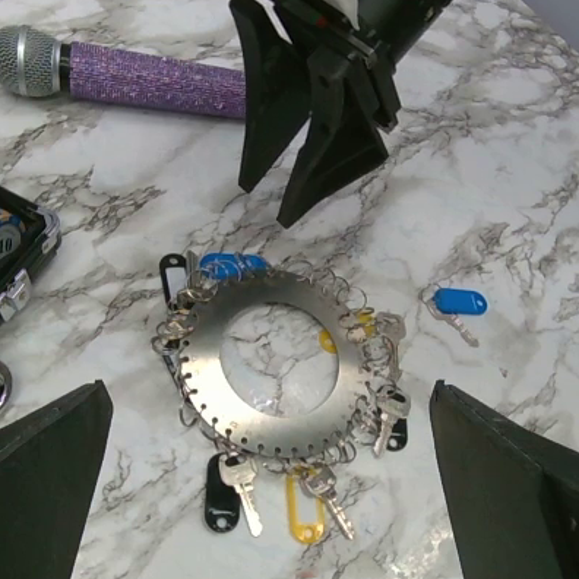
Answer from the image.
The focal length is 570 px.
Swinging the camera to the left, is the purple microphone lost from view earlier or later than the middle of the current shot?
later
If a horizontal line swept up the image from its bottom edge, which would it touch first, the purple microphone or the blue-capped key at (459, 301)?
the blue-capped key
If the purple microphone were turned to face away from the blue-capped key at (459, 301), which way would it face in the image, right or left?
left
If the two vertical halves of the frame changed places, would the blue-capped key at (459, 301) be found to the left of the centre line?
yes
